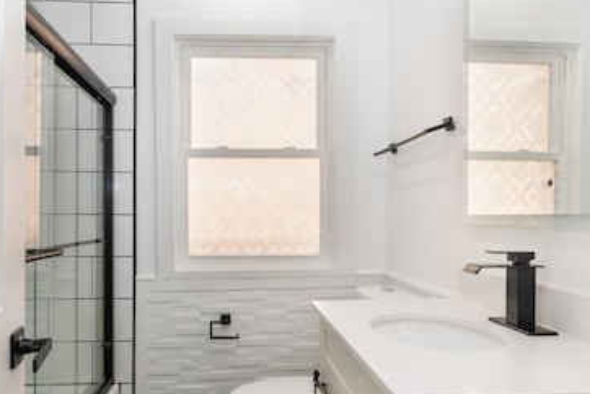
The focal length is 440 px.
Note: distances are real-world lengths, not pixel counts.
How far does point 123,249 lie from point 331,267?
3.16ft

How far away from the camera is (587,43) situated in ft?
3.41

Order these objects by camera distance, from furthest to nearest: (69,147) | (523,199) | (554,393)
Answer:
1. (69,147)
2. (523,199)
3. (554,393)

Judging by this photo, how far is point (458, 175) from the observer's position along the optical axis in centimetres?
153

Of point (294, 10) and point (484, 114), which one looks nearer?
point (484, 114)

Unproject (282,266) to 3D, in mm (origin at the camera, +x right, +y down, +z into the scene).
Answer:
(-70, 327, 2042)

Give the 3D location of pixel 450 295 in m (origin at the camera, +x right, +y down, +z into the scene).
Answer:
(0.51, 0.34, 1.54)

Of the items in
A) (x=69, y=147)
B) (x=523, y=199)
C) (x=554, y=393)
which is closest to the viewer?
(x=554, y=393)

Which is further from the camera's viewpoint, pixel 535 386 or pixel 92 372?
pixel 92 372

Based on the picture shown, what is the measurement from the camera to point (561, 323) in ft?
3.54

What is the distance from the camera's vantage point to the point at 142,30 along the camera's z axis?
1.94 metres

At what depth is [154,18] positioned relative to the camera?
194 cm

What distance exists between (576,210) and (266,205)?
1286 mm

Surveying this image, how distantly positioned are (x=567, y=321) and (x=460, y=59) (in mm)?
883

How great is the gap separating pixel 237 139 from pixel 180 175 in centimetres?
32

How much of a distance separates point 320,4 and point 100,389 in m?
1.98

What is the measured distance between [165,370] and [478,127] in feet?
5.16

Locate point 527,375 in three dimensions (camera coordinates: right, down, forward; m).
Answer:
(0.38, 0.30, 0.78)

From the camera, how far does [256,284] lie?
77.8 inches

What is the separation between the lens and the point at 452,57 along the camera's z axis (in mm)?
1591

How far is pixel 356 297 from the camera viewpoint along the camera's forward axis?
1994mm

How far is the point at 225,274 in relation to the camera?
1956 mm

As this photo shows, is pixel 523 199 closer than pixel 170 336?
Yes
